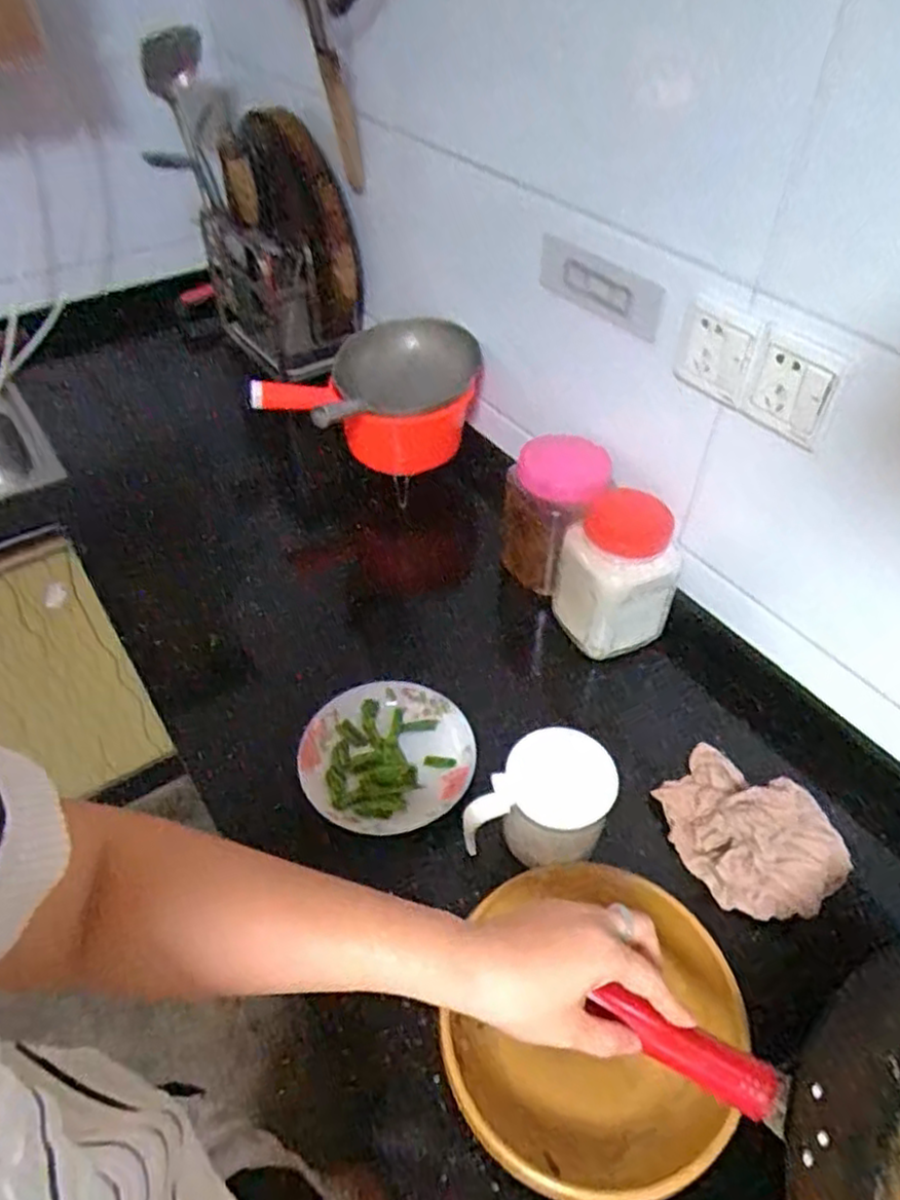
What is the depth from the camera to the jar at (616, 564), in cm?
86.4
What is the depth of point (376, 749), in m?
0.758
